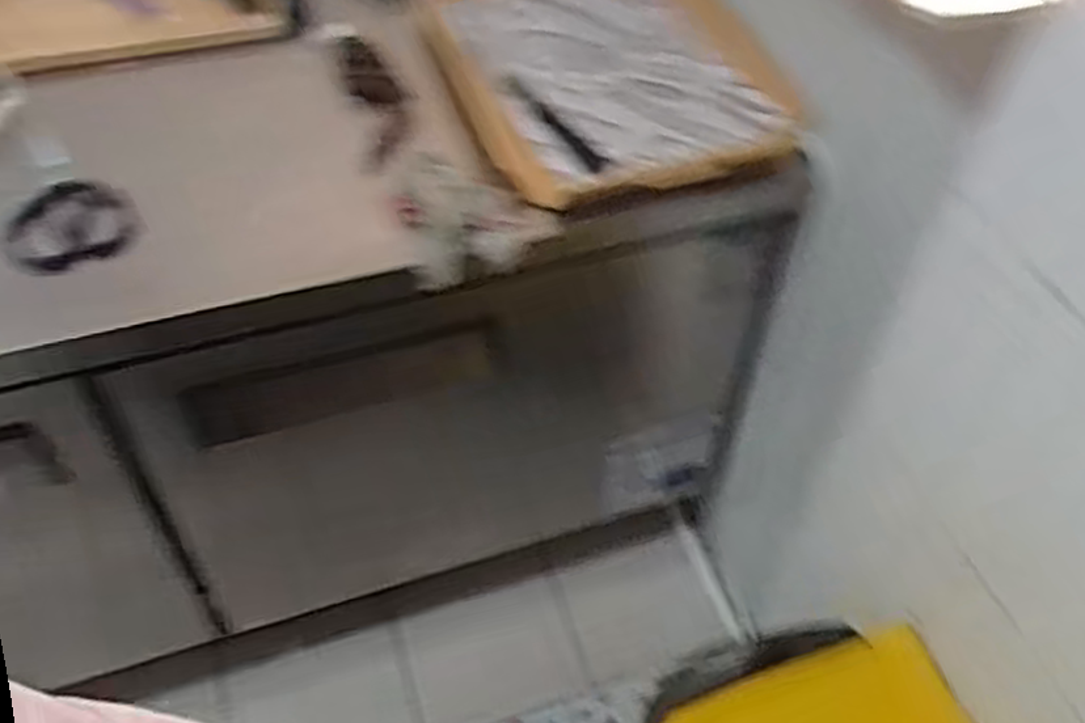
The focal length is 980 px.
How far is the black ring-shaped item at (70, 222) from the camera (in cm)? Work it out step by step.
Endpoints: (2, 245), (132, 206)
True size ≈ 12.0 cm
Size in pixels = √((132 − 2)² + (245 − 206)²) = 136 px
Depth = focal length × true size / size in pixels = 980 × 12.0 / 136 = 86.5 cm
